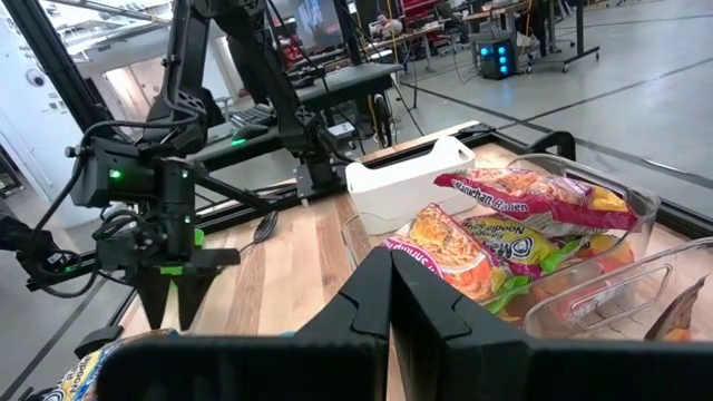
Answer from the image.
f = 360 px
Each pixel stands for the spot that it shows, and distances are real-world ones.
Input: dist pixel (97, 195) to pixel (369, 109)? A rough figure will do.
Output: It's about 141 centimeters.
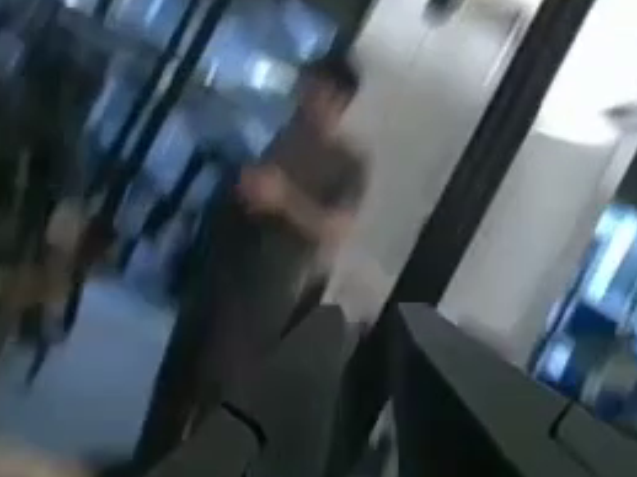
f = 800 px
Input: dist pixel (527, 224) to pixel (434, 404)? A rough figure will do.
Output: It's about 382 centimeters.
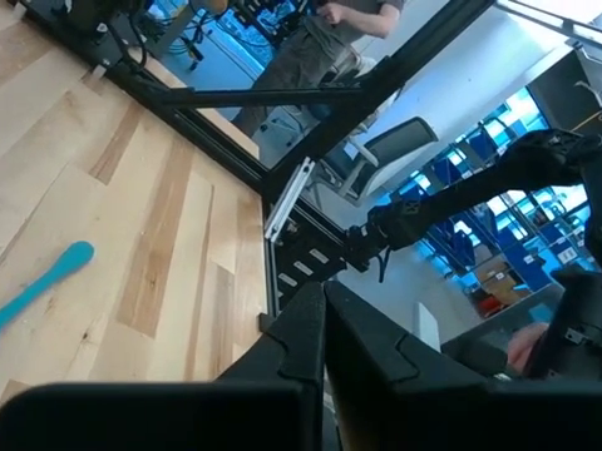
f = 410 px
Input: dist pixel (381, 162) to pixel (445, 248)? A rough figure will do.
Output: It's about 223 centimeters.
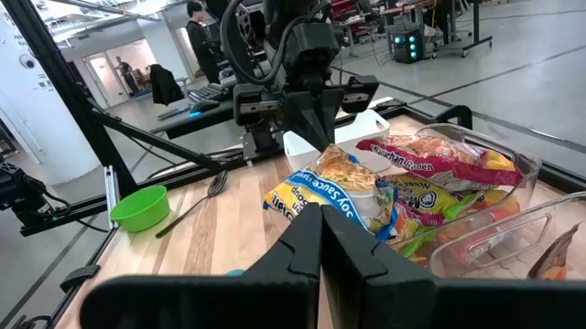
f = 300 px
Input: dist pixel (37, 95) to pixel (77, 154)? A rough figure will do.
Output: It's about 78 centimeters.
